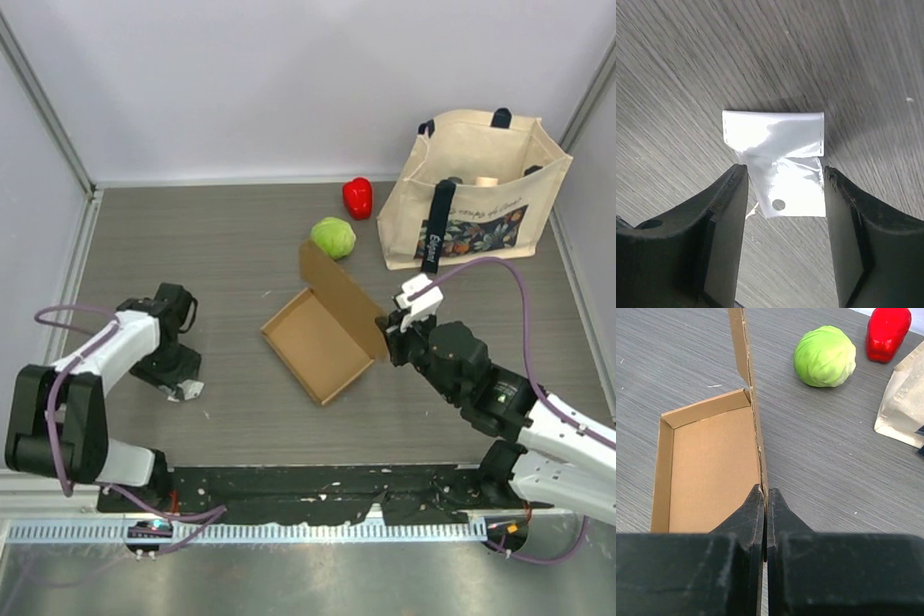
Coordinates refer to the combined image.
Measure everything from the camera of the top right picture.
The forward offset of the small white paper scrap near x=773, y=133 from the gripper's fingertips along the gripper's axis is 14 mm.
To be in line with the small white paper scrap near x=773, y=133, the fingertips should slide 6 mm to the left.
